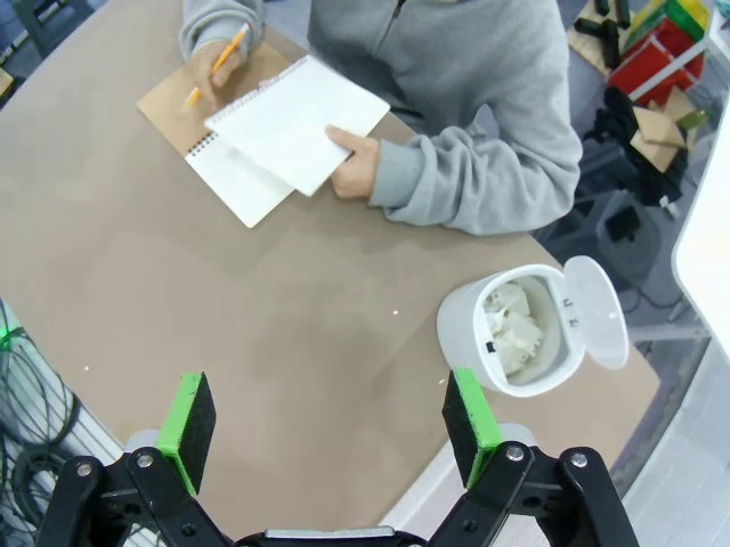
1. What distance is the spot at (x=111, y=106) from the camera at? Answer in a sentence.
The depth is 51.4 centimeters.
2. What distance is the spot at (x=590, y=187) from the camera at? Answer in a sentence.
The depth is 137.5 centimeters.
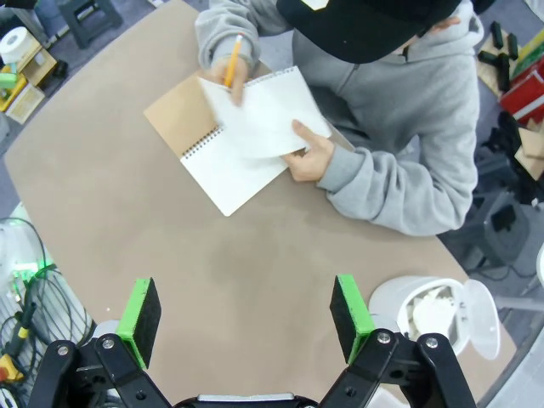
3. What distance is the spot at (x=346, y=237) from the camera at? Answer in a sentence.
The depth is 53.7 centimeters.
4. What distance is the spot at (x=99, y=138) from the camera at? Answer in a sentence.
The depth is 56.1 centimeters.
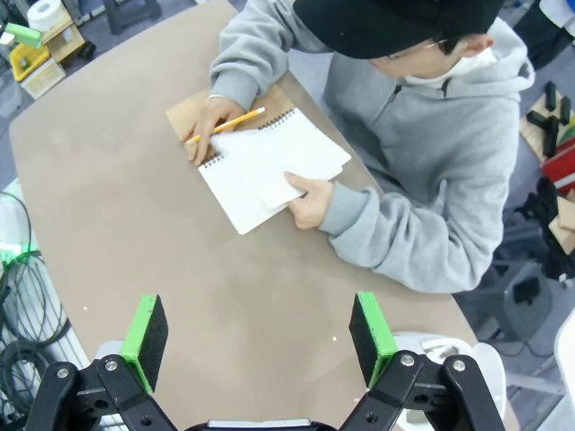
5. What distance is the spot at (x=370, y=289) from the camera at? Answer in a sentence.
The depth is 52.5 centimeters.
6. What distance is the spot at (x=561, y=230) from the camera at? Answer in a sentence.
The depth is 101.6 centimeters.
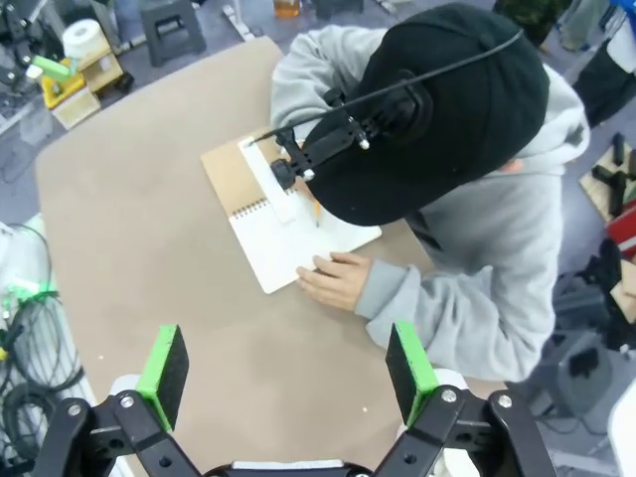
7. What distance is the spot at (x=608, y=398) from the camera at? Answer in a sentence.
The depth is 133.1 centimeters.
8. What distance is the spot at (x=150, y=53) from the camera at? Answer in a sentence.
The depth is 167.1 centimeters.
